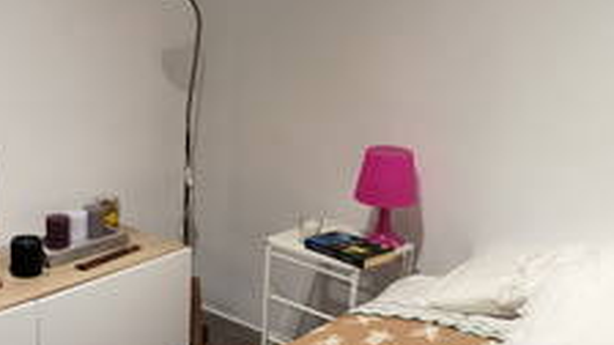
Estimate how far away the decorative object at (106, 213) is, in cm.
293.9
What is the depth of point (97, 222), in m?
2.851
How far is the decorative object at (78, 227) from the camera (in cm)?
282.9
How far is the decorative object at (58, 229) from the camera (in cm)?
277.9
